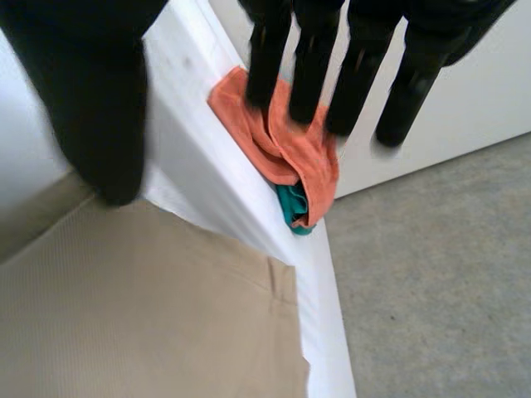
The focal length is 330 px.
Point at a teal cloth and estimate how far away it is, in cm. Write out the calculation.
Position in the image: (290, 204)
Edge pixels: (283, 213), (307, 205)
Size in the image = √((307 - 283)² + (213 - 205)²) = 25 px
Actual size ≈ 4.1 cm
Distance from the camera = focal length × actual size / size in the image = 330 × 4.1 / 25 = 54.1 cm
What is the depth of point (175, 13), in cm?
41.2
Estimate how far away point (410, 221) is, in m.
0.77
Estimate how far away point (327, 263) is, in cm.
72.8
